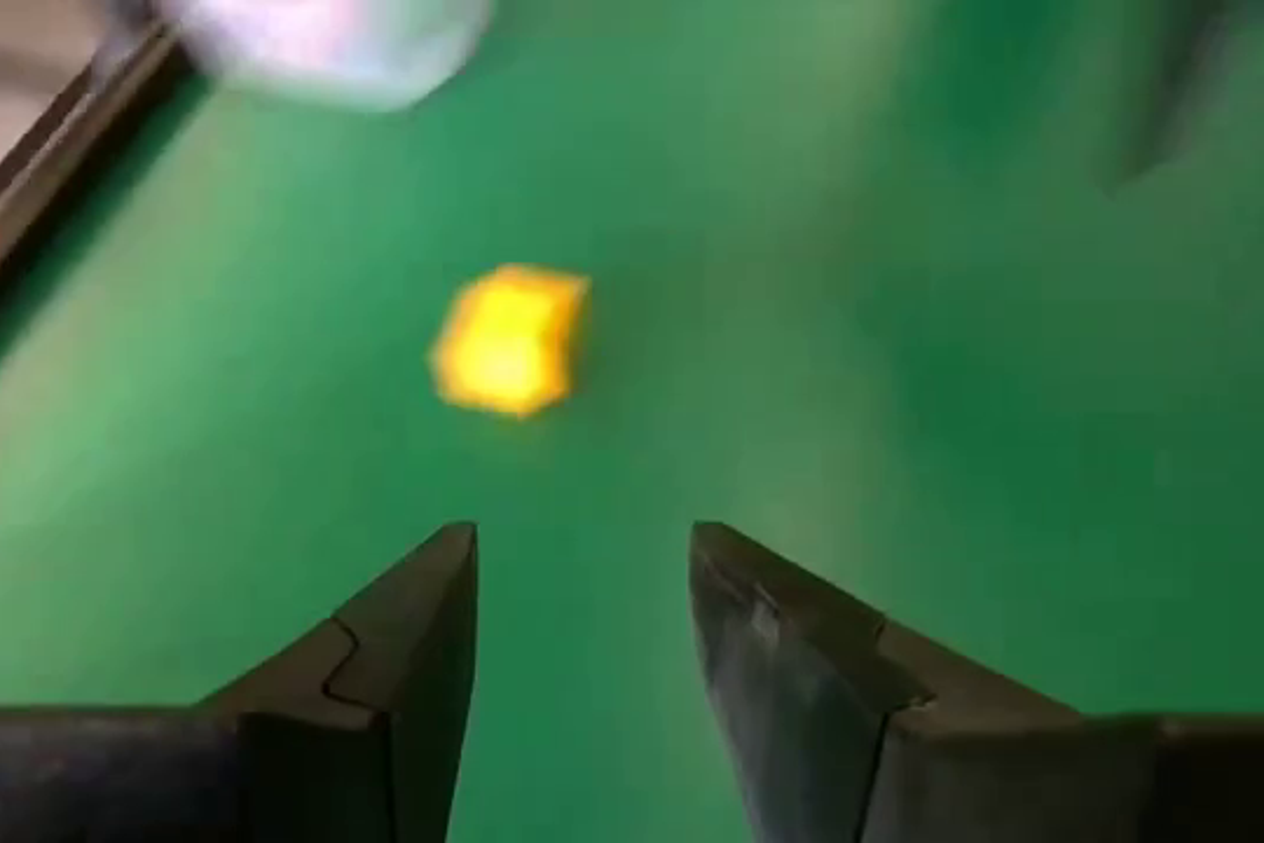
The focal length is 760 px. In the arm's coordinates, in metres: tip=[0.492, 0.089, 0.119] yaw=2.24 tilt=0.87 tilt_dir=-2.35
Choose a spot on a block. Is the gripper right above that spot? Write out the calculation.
Block: pixel (511, 340)
Where the gripper would land: (621, 701)
Gap right in the picture: about -0.026 m
Gap up in the picture: about 0.101 m
Picture right, in the arm's axes = (cos(yaw), sin(yaw)) = (cos(2.24), sin(2.24)) = (-0.620, 0.784)
Picture up, in the arm's axes = (-sin(yaw), cos(yaw)) = (-0.784, -0.620)
Move = gap right * picture right + gap up * picture up = -0.026 * (-0.620, 0.784) + 0.101 * (-0.784, -0.620) = (-0.063, -0.083) m
New position = tip + move = (0.492, 0.089) + (-0.063, -0.083) = (0.429, 0.006) m
Distance to move = sqrt((-0.063)^2 + (-0.083)^2) = 0.104 m
Lined up (within 0.02 m)? 0.104 >= 0.02, so no
